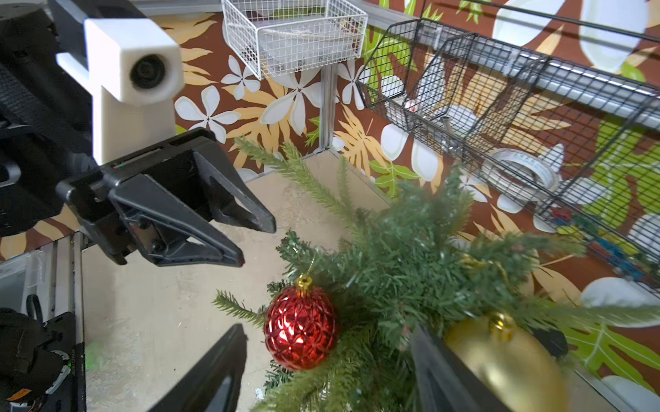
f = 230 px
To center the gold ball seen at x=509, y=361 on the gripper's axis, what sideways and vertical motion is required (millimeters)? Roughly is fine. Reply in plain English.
90 mm right and 29 mm down in the gripper's frame.

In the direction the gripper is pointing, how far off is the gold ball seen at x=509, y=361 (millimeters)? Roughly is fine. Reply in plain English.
Approximately 9 mm.

